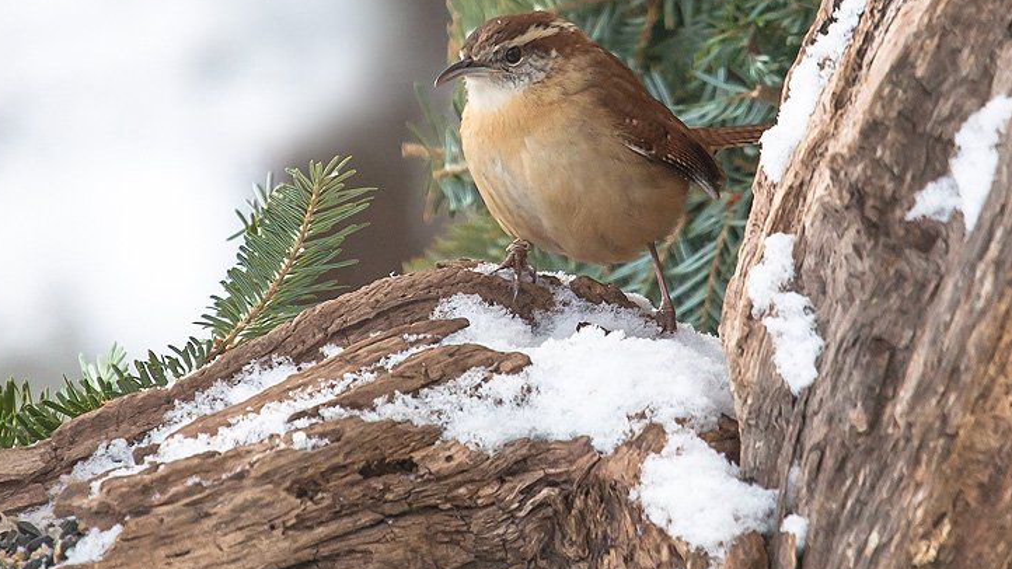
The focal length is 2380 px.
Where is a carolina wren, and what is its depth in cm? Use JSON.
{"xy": [576, 147], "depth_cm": 73.7}
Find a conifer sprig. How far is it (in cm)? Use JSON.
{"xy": [231, 316], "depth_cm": 73.9}
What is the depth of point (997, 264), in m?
0.543
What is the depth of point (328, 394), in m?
0.628
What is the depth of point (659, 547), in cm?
57.7
